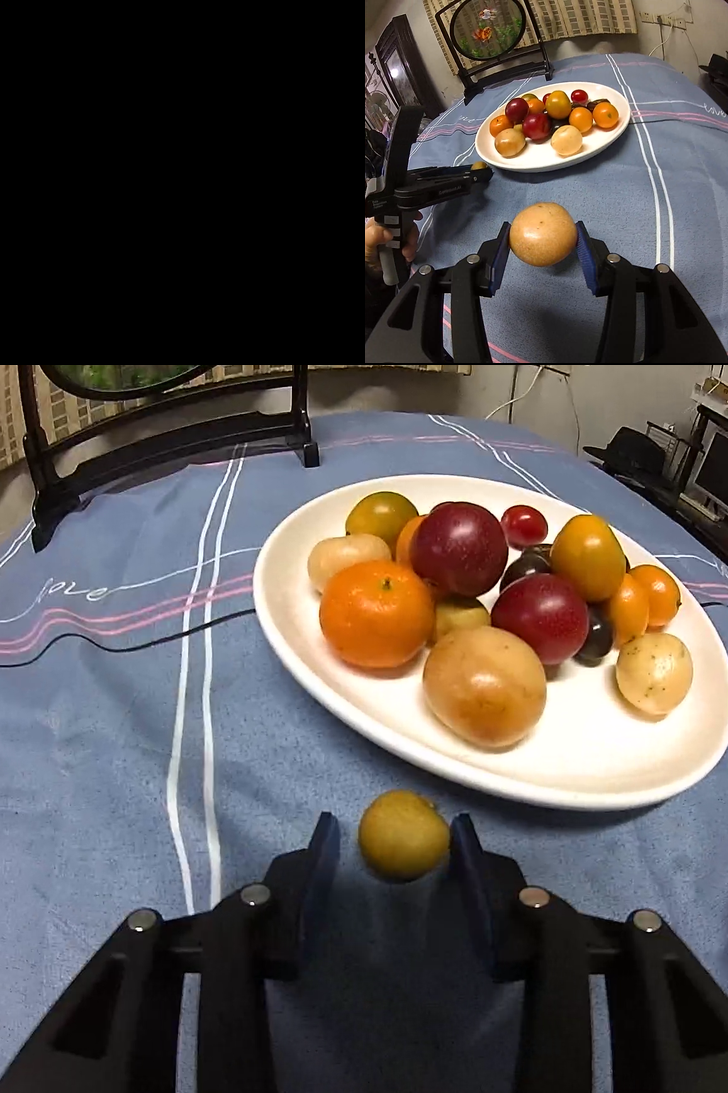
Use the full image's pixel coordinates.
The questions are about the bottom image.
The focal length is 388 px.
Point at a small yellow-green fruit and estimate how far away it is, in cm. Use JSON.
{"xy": [403, 835], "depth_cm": 10.8}
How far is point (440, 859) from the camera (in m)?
0.112
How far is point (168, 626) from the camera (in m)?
0.179
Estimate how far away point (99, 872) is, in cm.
10.2
